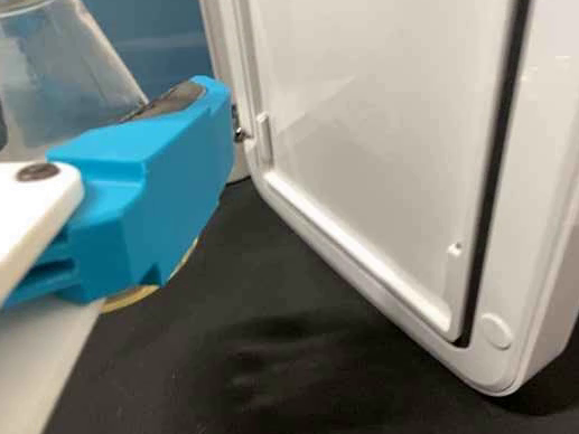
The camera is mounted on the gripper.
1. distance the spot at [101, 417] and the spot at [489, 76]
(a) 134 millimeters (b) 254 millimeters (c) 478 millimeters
b
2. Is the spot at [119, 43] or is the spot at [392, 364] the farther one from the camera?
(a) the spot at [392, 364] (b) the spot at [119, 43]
b
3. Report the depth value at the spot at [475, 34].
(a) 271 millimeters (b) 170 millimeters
b
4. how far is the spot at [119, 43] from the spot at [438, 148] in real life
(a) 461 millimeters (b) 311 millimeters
a
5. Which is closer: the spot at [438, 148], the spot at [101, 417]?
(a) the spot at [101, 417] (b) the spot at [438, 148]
b
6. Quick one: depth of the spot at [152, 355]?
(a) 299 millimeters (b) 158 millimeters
a
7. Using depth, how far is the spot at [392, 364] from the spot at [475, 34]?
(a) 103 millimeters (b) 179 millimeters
b
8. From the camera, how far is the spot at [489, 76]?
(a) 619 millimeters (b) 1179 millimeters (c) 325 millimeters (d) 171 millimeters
d
